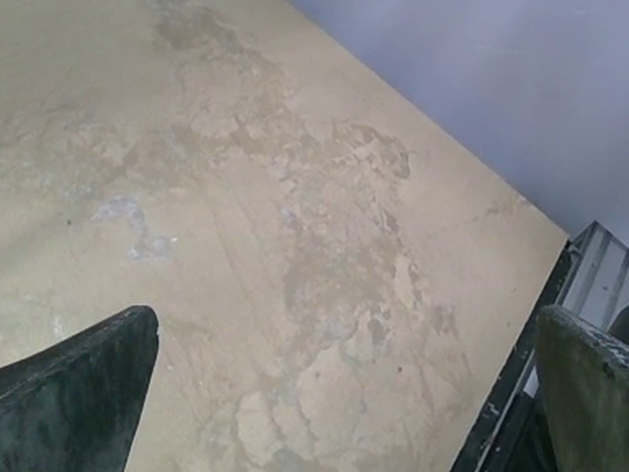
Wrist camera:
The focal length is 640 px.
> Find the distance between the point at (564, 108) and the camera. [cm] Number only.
62
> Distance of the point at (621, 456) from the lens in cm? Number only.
9
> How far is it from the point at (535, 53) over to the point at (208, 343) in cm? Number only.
43
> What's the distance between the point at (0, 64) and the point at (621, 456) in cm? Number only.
50
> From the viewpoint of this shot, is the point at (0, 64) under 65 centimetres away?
Yep.
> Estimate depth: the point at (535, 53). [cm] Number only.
61
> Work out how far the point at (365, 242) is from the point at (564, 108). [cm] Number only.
27
